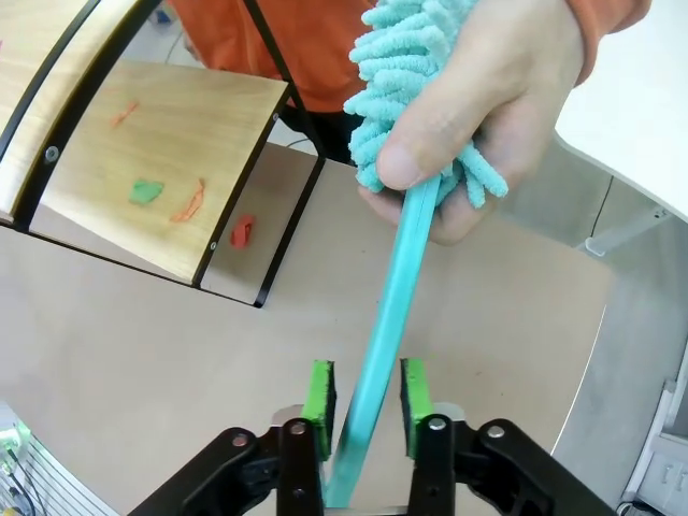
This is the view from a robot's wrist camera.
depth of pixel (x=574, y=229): 1125 mm
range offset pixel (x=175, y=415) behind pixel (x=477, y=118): 364 mm
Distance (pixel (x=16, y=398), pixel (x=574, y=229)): 1597 mm
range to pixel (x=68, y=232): 610 mm
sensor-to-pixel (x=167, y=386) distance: 496 mm
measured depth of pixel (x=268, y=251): 495 mm
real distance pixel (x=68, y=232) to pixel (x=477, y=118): 727 mm
